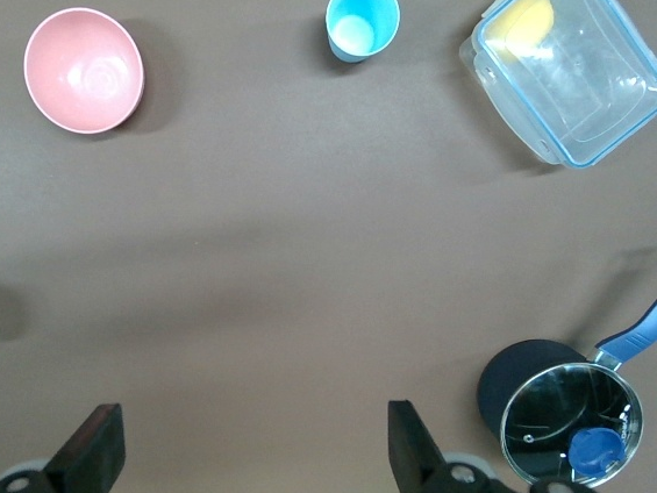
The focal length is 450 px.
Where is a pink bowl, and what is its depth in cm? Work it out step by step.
Pixel: (84, 76)
Opposite edges: (84, 8), (84, 133)
Apparent size = 133 - 8 = 125 px
Real size ≈ 13.9 cm
Distance from the camera = focal length · real size / apparent size = 450 · 13.9 / 125 = 50.0 cm
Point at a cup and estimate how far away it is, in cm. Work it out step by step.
Pixel: (363, 14)
Opposite edges: (328, 34), (397, 0)
Apparent size = √((397 - 328)² + (34 - 0)²) = 77 px
Real size ≈ 8.3 cm
Distance from the camera = focal length · real size / apparent size = 450 · 8.3 / 77 = 48.5 cm
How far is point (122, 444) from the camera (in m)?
0.15
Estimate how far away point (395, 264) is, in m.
0.59
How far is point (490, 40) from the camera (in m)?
0.49
